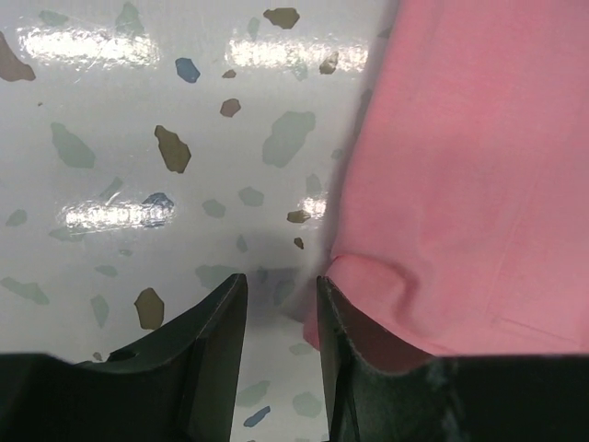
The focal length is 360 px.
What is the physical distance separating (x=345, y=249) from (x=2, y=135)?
0.460 feet

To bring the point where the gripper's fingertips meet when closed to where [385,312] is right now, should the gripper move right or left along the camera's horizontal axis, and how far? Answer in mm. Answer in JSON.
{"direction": "right", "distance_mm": 49}

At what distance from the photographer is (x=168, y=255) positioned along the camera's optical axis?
15.3 cm

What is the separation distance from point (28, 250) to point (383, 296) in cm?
15.3

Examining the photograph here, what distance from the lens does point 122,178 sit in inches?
5.57

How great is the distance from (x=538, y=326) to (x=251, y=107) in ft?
0.625

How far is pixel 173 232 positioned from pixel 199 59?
7.0 cm

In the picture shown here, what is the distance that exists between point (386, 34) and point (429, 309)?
12.7cm

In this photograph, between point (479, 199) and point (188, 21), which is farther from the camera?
point (479, 199)

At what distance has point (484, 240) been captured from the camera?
17.6 cm

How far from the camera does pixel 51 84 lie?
0.129m

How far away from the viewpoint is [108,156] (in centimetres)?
13.8

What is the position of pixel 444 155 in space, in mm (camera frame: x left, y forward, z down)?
(-66, 164, -32)

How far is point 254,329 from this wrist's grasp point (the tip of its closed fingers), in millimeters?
36

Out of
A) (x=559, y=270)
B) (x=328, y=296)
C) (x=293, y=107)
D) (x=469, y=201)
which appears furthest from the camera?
(x=559, y=270)

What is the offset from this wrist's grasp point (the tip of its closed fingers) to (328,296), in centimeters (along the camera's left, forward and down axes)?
(-1.7, -3.3, -0.1)

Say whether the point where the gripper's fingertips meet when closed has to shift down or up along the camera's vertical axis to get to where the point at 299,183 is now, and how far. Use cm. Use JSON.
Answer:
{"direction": "up", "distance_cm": 4.2}

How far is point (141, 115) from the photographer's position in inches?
5.39

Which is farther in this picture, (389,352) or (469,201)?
(469,201)

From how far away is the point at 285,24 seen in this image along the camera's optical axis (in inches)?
5.43

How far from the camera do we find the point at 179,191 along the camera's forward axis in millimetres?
147

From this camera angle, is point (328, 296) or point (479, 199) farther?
point (479, 199)

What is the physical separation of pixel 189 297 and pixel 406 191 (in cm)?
10.9

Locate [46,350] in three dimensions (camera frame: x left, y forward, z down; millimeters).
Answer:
(110, 154, 55)

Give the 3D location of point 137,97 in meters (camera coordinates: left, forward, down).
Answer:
(0.062, 0.135, -0.048)

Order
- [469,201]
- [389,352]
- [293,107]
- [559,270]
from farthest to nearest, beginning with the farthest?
[559,270] → [469,201] → [293,107] → [389,352]

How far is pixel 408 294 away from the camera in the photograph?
172mm
